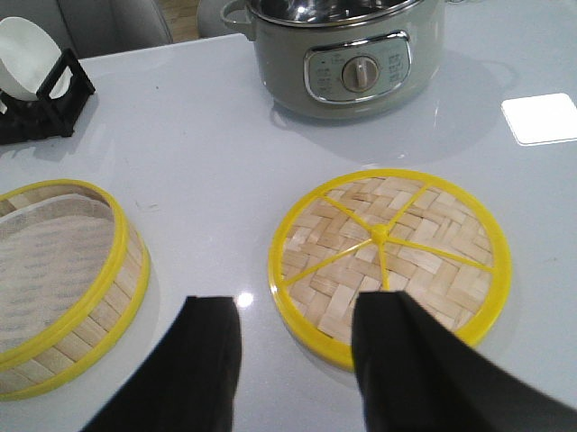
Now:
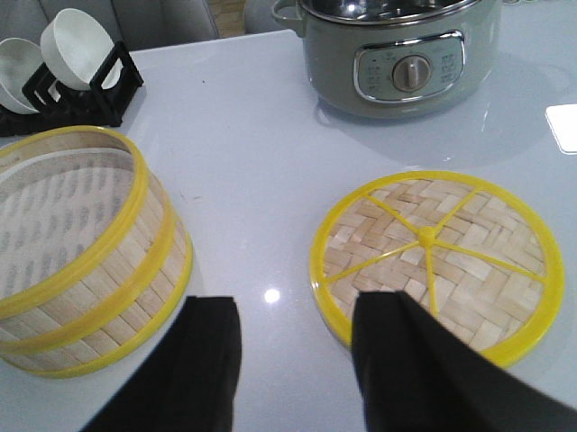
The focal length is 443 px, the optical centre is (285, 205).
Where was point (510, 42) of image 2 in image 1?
[456, 41]
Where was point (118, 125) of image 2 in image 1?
[69, 135]
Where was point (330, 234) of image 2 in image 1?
[287, 236]
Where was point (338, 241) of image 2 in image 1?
[295, 243]
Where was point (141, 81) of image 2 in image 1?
[93, 89]
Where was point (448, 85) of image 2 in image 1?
[396, 84]
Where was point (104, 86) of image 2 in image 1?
[52, 96]
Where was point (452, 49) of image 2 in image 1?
[397, 48]
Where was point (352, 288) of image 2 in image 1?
[310, 289]
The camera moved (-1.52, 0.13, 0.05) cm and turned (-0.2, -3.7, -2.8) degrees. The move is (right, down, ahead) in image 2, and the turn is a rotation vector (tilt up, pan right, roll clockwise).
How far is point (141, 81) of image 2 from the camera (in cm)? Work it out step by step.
Same point in image 1: (93, 89)
Lens distortion: small
Without the rotation = (93, 89) rotated by (0.2, 3.7, 2.8) degrees = (132, 82)
Shift in x = 132 - 141 = -9 px, too small to triangulate
Depth ≈ 75.4 cm
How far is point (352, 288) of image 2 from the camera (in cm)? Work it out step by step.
Same point in image 1: (310, 289)
Lens distortion: small
Without the rotation = (310, 289) rotated by (0.2, 3.7, 2.8) degrees = (335, 290)
Shift in x = 335 - 352 = -17 px
Pixels from centre = 335 - 285 = 50 px
Depth = (focal length * move right - pixels from centre * move ahead) / shift = (443 * (-1.52) - 50 * 0.05) / (-17) = (-673.36 - 2.5) / (-17) = -675.86 / (-17) = 39.8 cm
